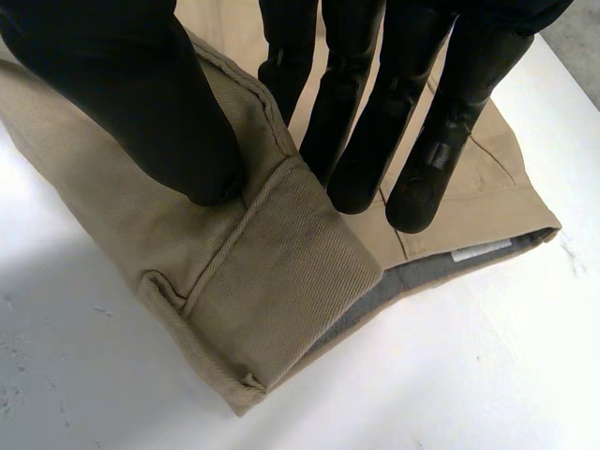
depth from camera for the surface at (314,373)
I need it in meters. Approx. 0.179 m
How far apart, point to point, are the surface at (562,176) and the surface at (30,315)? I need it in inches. Approx. 19.3 in
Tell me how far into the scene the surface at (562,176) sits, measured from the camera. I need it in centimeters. Approx. 41.0 cm
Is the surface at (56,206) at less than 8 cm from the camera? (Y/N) N
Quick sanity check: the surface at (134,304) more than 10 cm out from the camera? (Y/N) Y
